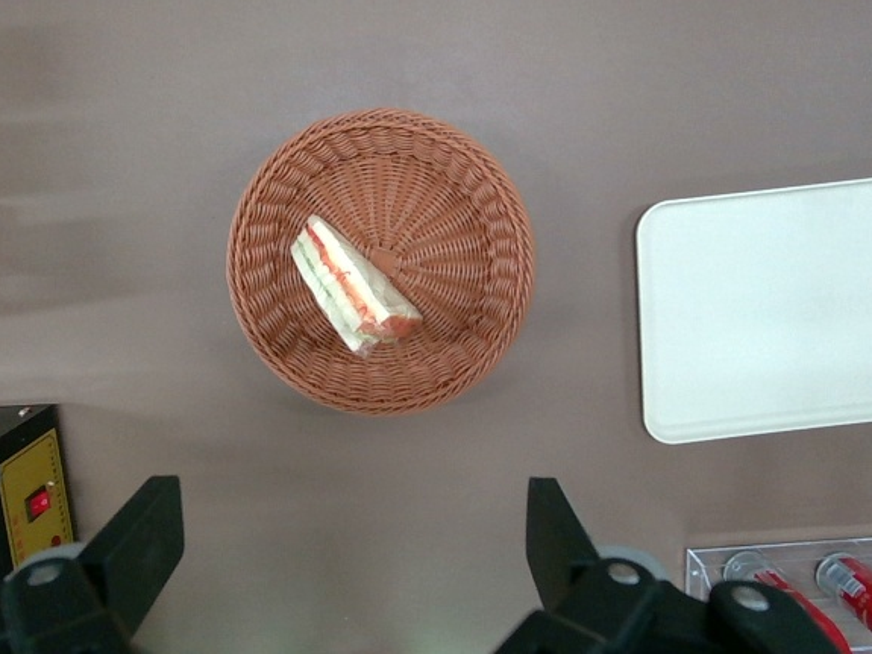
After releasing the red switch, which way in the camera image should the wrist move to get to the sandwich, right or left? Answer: right
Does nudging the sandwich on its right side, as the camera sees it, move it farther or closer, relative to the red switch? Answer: closer
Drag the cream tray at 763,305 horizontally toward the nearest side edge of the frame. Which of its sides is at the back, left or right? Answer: left
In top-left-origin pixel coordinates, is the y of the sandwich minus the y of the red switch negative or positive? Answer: negative
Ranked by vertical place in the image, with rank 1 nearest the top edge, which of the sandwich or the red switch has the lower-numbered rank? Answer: the sandwich
